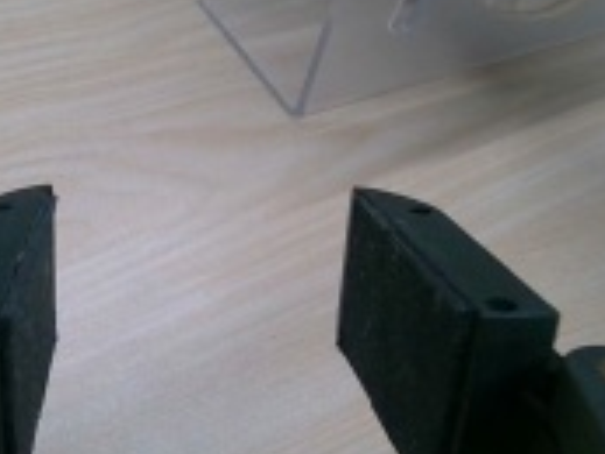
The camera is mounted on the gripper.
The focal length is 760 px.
Determine the additional camera distance of pixel (421, 99) over pixel (208, 211). (Unit: cm) Return JSON. -> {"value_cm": 5.3}
what is distance between pixel (421, 99) and pixel (285, 158)
(Unit: cm) Return JSON. -> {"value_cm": 5.8}
Pixel (438, 357) or pixel (285, 158), which one's closer? Return JSON. -> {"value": "pixel (438, 357)"}
Between pixel (407, 176) and pixel (438, 357), how far is it, in cm? Return JSON. -> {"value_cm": 15.2}
How much greater is the camera distance to pixel (561, 116) than to pixel (407, 176), in cm? Return JSON. -> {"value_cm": 3.8}
